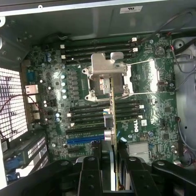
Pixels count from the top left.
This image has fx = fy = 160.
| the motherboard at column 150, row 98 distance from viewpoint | 0.340 m |
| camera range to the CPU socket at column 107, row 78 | 0.141 m |
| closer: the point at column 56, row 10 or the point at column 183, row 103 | the point at column 56, row 10 |
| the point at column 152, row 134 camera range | 0.339 m |
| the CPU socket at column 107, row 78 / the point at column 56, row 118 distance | 0.221 m |
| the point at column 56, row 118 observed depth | 0.332 m |
